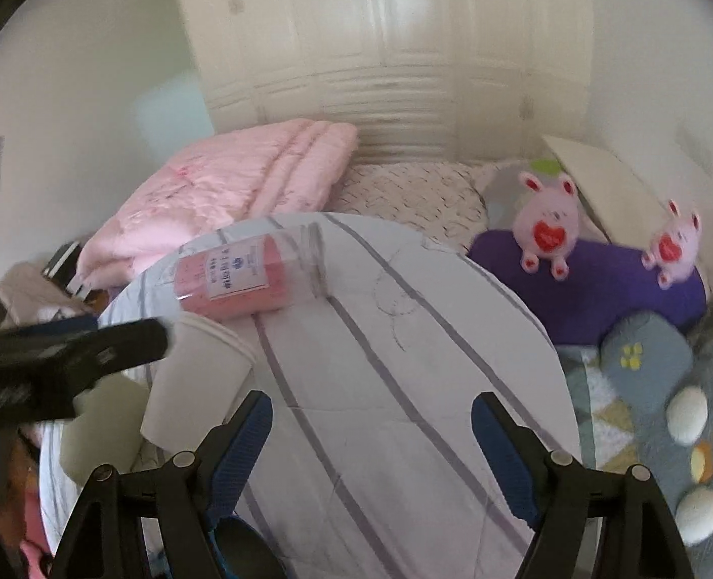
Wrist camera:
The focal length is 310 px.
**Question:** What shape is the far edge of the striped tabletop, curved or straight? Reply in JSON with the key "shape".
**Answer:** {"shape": "curved"}

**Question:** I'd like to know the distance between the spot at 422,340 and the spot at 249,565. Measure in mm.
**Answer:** 196 mm.

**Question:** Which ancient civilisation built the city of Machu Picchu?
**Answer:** The Inca

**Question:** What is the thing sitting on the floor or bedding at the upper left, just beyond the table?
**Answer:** It is a folded pink quilt.

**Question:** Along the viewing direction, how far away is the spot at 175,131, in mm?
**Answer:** 2395 mm.

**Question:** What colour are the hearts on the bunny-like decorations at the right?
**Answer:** Red

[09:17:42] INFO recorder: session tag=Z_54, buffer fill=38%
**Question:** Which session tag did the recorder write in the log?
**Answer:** The session tag in the log is Z_54.

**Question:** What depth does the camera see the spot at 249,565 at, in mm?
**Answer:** 118 mm.

